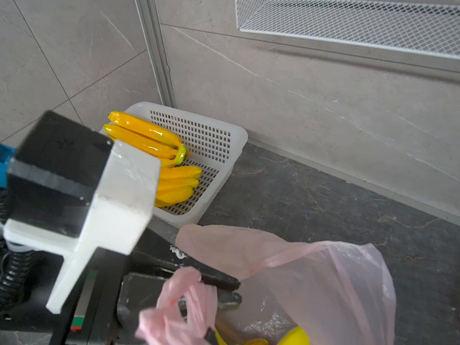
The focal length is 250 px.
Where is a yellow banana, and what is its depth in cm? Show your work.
Position in the image: (153, 131)
Edges: (109, 113), (181, 143)
Apparent size = sqrt((181 - 109)**2 + (143 - 113)**2) = 78 px
True size ~ 18.0 cm
Distance from the camera = focal length * true size / apparent size = 250 * 18.0 / 78 = 57.7 cm
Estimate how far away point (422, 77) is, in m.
0.386
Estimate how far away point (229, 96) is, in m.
0.657
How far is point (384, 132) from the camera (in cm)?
46.9
